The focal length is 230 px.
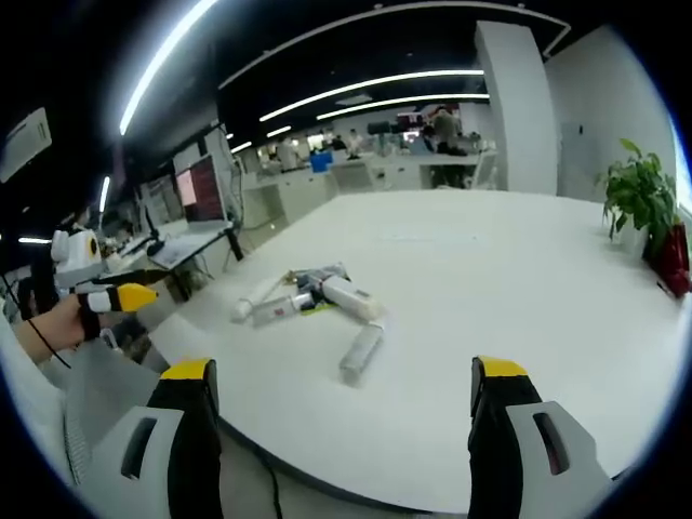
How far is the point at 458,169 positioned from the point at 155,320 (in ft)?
11.81

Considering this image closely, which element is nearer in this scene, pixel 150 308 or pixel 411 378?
pixel 411 378

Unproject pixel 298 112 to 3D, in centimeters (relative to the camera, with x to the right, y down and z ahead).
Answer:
(-111.9, -377.8, 492.0)

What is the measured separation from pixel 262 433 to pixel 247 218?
3.73m

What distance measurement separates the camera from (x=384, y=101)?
185.70 inches

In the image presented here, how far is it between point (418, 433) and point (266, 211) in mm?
3878

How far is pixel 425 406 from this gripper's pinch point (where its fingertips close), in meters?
0.17

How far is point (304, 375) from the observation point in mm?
300

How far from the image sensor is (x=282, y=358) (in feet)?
1.10

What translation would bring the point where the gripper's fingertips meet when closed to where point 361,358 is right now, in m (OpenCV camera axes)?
(0.014, 0.074, 0.156)

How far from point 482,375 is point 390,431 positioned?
0.629ft

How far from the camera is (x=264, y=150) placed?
16.322ft

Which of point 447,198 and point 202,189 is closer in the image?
point 202,189

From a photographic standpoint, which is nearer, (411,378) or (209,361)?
(209,361)

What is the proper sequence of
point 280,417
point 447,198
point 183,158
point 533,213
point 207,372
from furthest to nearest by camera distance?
point 183,158 > point 447,198 > point 533,213 > point 280,417 > point 207,372

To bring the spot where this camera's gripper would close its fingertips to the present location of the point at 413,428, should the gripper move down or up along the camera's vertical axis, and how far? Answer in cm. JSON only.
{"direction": "down", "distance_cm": 13.5}

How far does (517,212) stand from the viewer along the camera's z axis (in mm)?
644

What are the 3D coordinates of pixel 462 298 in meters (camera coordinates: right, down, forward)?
(0.214, 0.069, 0.368)

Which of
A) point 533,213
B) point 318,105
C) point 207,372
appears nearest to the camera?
point 207,372

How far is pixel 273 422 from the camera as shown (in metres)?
0.23

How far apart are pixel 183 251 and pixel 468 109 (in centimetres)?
615.4

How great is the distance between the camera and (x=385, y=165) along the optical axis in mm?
2318

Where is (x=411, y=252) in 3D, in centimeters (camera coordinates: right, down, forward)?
(17.2, -2.0, 55.5)

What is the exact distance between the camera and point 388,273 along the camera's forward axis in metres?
0.49

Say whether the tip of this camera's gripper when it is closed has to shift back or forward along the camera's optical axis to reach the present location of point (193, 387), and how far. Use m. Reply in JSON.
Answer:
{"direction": "back", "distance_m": 0.059}

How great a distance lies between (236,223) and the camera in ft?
2.29

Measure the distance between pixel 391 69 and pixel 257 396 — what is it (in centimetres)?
521.1
